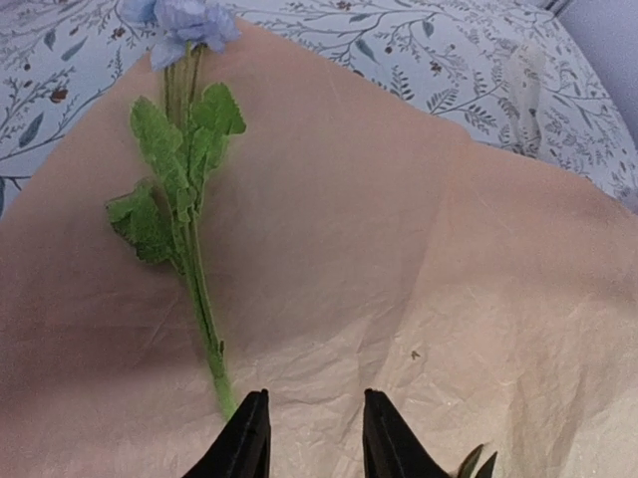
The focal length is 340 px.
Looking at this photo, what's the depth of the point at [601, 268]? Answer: 17.7cm.
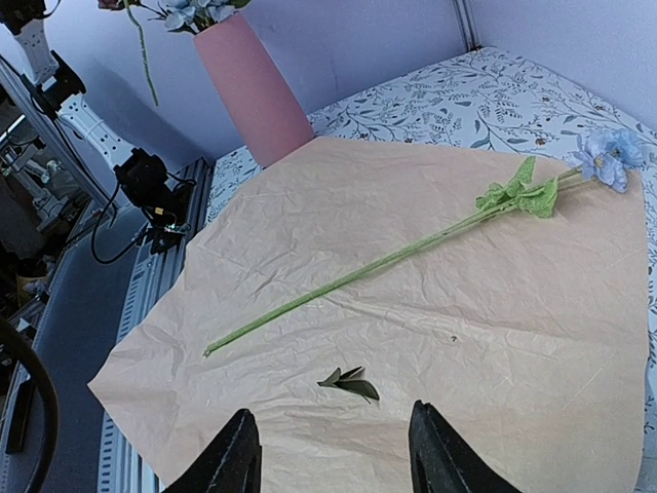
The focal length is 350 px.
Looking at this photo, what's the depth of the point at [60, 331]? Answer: 56.5cm.
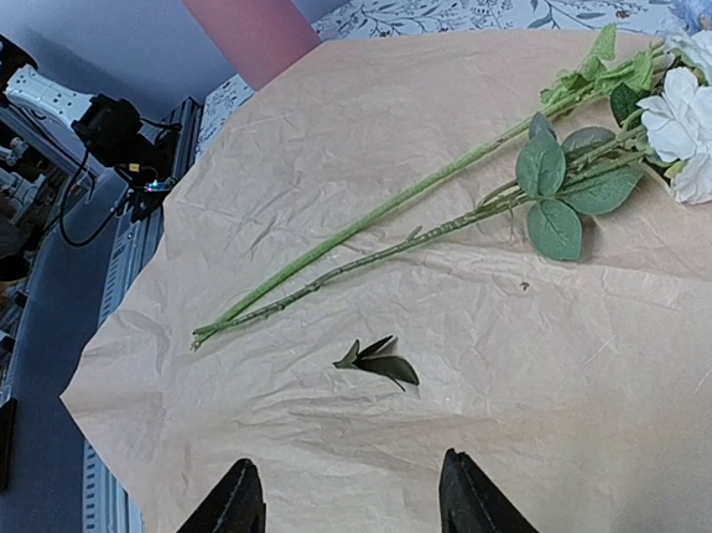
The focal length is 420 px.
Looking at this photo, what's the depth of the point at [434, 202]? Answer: 30.1cm.
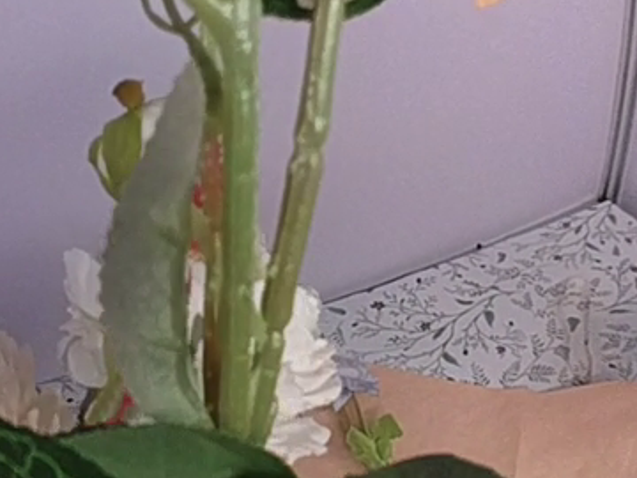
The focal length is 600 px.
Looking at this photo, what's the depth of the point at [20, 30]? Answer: 50.2cm.
